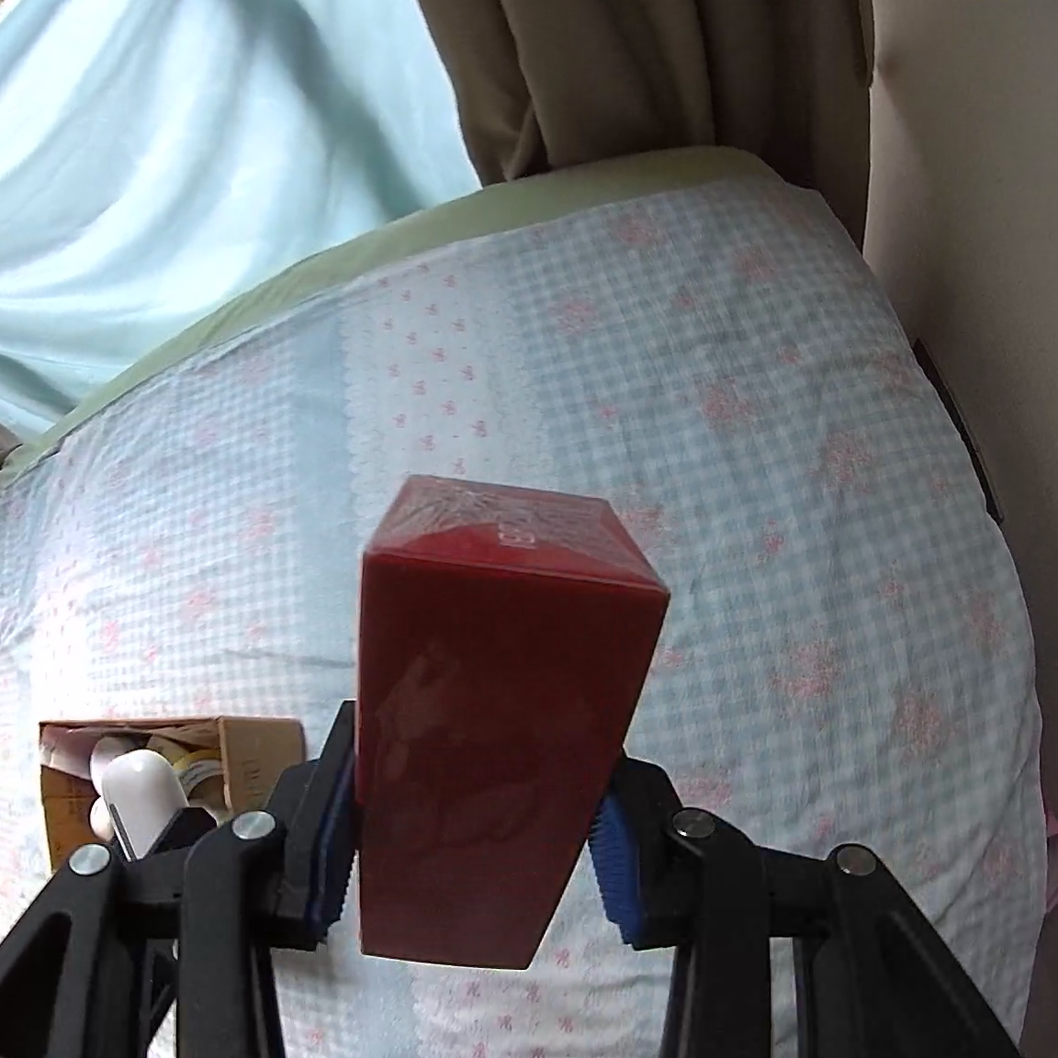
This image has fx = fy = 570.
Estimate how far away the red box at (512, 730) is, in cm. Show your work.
Physical size ~ 4.2 cm
Endpoints: (356, 711), (623, 744)
Size in the image = sqrt((623 - 356)**2 + (744 - 711)**2) = 269 px
Depth = focal length * physical size / size in the image = 570 * 4.2 / 269 = 8.9 cm
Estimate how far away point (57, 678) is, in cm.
62.2
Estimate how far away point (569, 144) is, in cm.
50.6
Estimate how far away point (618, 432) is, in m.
0.426
